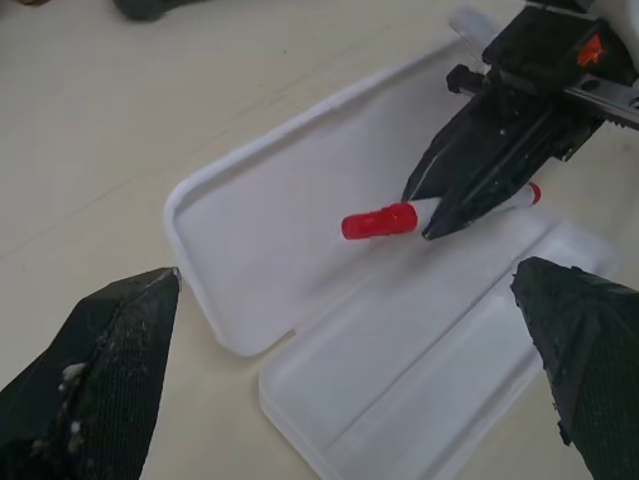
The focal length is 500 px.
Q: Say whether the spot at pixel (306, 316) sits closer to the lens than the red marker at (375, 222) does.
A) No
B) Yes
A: A
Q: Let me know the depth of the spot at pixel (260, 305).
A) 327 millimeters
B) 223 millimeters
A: B
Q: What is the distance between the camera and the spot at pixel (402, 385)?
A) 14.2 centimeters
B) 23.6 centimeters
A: B
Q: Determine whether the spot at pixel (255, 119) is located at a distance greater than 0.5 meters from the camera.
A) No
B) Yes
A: A
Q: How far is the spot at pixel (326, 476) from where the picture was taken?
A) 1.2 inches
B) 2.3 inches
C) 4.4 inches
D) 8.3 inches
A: D
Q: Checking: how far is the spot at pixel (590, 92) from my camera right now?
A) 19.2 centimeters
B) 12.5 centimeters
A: A
